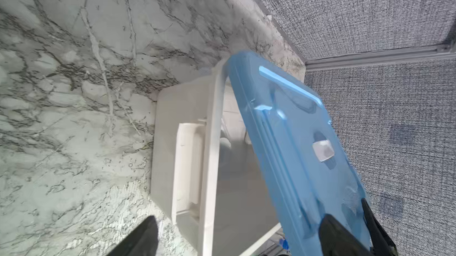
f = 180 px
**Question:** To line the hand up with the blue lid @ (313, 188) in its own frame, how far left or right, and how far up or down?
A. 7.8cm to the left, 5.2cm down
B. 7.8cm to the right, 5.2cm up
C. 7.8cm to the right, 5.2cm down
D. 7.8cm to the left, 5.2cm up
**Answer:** C

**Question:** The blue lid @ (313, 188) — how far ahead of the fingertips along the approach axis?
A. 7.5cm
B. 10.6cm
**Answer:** A

